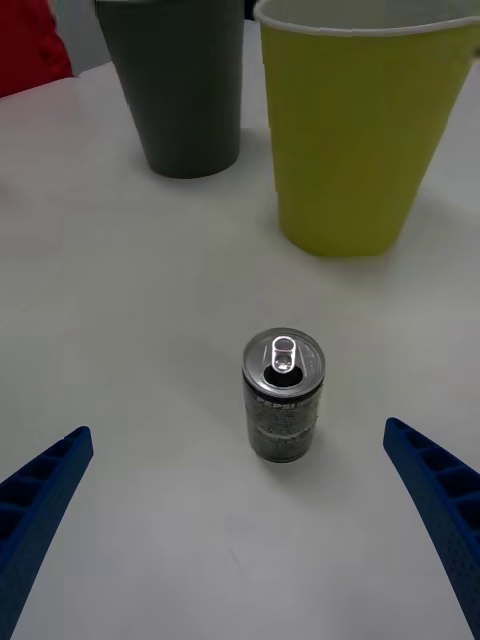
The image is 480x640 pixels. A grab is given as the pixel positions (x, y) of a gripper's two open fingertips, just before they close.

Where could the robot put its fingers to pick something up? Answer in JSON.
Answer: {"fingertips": [[227, 381], [336, 392]]}

